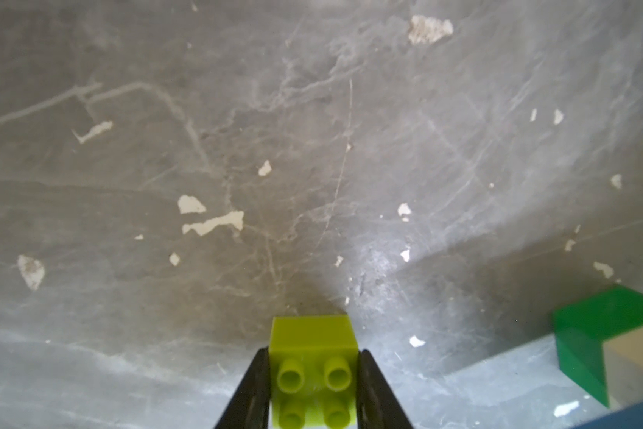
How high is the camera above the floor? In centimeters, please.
9.6
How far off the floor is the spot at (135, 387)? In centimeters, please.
0.0
